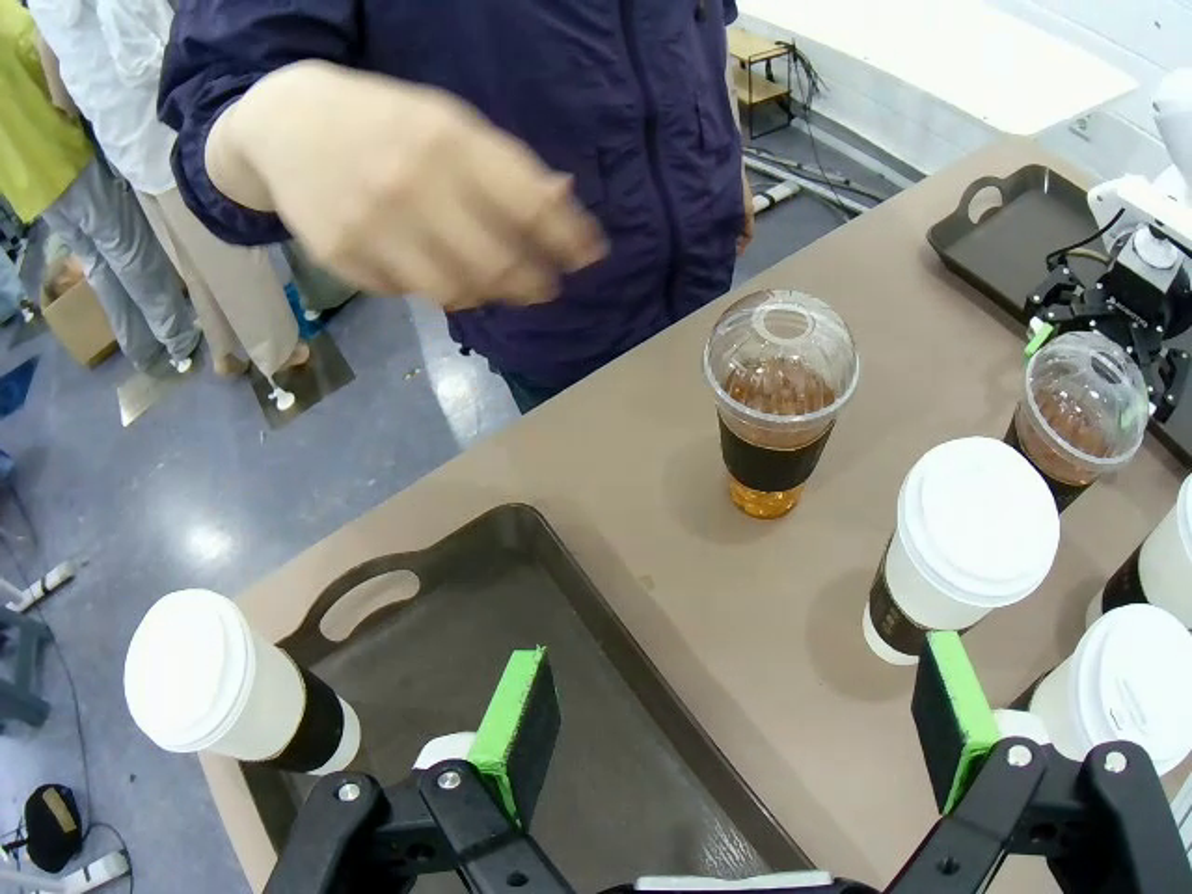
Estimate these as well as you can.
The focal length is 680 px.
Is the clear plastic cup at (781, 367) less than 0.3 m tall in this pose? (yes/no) yes
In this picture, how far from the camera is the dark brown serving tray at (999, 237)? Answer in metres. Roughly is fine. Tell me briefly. Approximately 0.62 m.
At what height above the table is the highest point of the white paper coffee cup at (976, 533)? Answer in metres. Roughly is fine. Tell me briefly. It reaches 0.17 m.
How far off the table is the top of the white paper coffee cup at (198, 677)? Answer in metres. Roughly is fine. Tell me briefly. Its top is 0.17 m up.
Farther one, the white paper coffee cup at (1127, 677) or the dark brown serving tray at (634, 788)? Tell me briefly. The dark brown serving tray is the farther one.
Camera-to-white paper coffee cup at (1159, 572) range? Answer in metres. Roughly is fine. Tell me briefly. Roughly 0.30 m.
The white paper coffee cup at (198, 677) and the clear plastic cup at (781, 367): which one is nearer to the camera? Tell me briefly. The white paper coffee cup is closer.
